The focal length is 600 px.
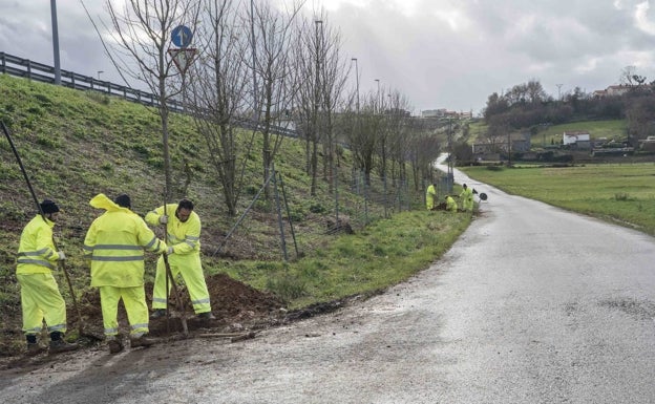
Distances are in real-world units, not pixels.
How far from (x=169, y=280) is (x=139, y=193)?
20.3 feet

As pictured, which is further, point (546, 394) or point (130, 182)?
point (130, 182)

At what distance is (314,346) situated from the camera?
266 inches

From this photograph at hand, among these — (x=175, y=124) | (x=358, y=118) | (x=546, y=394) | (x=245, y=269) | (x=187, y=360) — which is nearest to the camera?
(x=546, y=394)

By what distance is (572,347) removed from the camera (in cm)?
628

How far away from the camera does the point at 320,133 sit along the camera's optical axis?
2938cm

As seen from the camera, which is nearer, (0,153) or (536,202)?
(0,153)

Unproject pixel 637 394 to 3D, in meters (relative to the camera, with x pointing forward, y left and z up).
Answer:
(4.91, -2.54, -1.57)

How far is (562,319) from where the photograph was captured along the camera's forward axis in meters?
7.54

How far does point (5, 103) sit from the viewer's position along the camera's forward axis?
16016mm

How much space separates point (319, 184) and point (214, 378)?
2188 cm

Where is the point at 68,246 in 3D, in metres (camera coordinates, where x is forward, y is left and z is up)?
(9.89, 4.26, -0.73)

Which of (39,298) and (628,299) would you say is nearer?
(39,298)

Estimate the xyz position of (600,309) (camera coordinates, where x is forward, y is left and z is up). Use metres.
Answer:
(8.05, -3.67, -1.44)

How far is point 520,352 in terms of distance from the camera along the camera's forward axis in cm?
621

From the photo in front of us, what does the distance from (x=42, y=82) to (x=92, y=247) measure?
17944 millimetres

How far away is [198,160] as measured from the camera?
20656 mm

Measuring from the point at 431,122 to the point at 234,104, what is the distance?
50418mm

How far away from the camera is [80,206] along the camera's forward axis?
39.4 feet

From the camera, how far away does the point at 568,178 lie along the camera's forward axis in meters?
75.1

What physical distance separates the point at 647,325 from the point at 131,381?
5.81 m

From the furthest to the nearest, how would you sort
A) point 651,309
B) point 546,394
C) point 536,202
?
point 536,202 → point 651,309 → point 546,394

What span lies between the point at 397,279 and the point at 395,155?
29368mm
